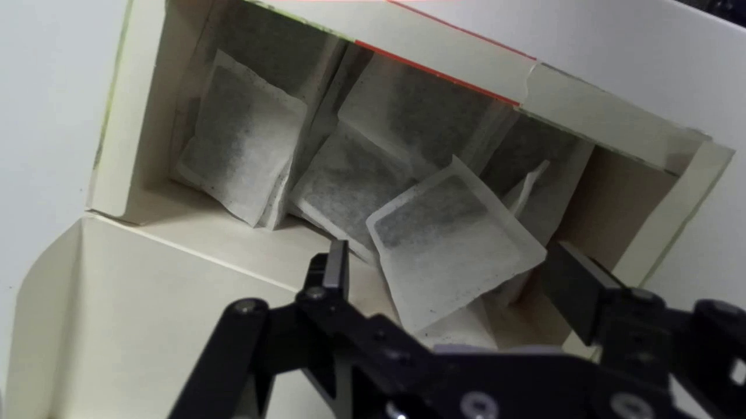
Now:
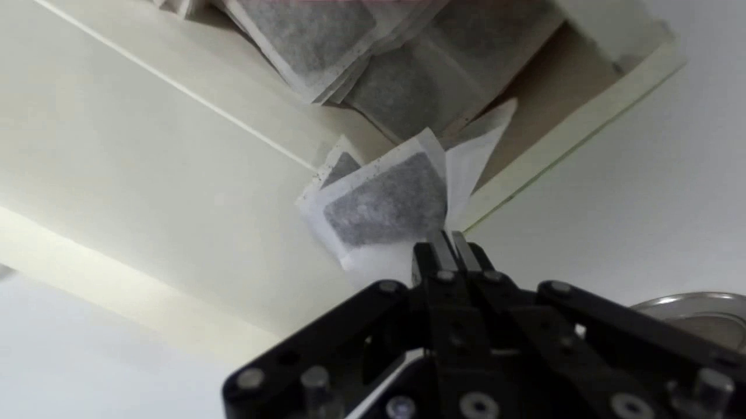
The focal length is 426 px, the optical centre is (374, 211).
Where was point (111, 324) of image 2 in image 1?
out of view
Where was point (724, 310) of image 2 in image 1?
out of view
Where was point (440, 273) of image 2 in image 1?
on the gripper
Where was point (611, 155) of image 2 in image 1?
hidden
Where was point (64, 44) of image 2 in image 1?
[169, 272]
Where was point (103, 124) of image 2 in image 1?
[185, 337]
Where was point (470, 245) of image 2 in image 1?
on the gripper
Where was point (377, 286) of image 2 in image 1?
on the gripper
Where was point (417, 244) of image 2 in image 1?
moved
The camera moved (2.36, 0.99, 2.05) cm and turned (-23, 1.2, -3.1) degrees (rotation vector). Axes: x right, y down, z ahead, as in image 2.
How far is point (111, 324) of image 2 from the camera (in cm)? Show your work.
Same point in image 1: out of view, so can't triangulate
Depth by eye: about 48.8 cm
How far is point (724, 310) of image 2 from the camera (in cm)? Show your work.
Same point in image 1: out of view, so can't triangulate
Depth by eye: about 46.5 cm
